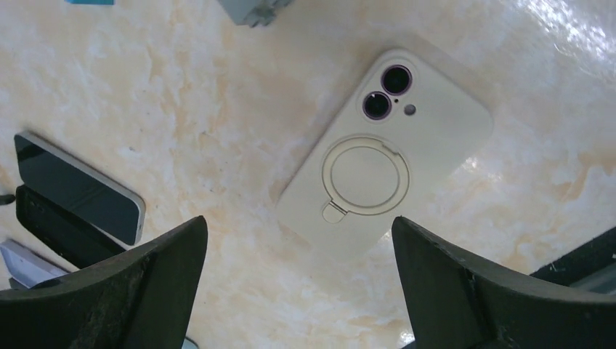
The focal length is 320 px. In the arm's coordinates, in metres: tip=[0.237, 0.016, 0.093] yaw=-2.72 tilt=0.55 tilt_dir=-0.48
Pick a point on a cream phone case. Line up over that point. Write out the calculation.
Cream phone case: pixel (379, 160)
Going straight down, the gripper lands at: (339, 164)
Offset right in the image ~ 0.026 m
Offset up in the image ~ 0.007 m
Image right, in the arm's axes = (cos(yaw), sin(yaw)) = (cos(-2.72), sin(-2.72)) = (-0.912, -0.409)
Image up, in the arm's axes = (-sin(yaw), cos(yaw)) = (0.409, -0.912)
Move = offset right * image right + offset up * image up = 0.026 * (-0.912, -0.409) + 0.007 * (0.409, -0.912) = (-0.021, -0.017) m
Goal = tip + move = (0.237, 0.016) + (-0.021, -0.017) = (0.216, -0.001) m
Length of the move = sqrt((-0.021)**2 + (-0.017)**2) = 0.027 m
Already lined up (within 0.02 m)? 0.027 >= 0.02, so no
